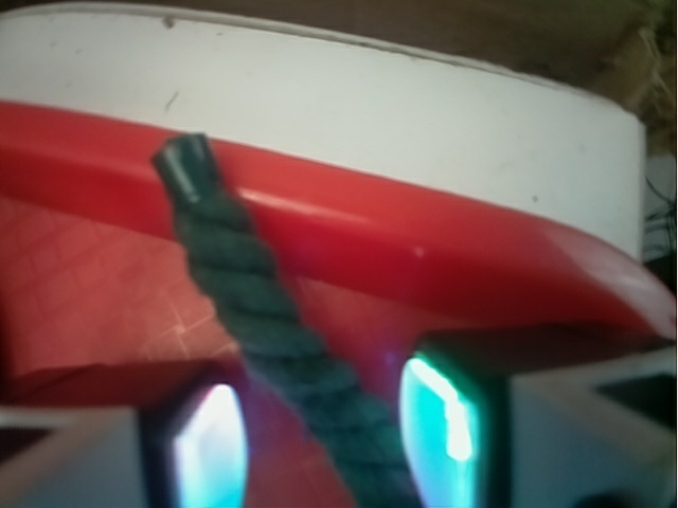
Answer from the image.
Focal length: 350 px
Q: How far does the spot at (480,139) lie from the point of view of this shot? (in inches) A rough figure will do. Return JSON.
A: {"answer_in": 3}
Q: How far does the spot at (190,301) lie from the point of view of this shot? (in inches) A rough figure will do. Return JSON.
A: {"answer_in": 3}
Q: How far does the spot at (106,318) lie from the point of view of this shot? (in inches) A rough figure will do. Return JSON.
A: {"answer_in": 3}
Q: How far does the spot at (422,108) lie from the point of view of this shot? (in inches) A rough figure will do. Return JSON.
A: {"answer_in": 3}
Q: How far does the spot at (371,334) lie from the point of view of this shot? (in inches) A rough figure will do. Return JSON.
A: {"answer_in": 3}
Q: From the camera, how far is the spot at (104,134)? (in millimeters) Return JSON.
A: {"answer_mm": 62}
